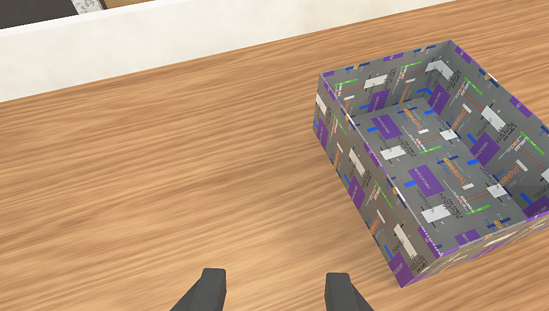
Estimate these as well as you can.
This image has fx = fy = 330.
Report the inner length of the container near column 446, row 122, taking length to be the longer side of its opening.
23.3 cm
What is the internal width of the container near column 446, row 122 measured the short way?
18.5 cm
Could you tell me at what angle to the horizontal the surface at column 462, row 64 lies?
90 degrees
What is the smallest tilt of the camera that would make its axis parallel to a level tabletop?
55 degrees
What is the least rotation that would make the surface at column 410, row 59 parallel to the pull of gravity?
0 degrees
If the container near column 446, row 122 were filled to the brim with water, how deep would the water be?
10.3 cm
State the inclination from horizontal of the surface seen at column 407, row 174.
0 degrees
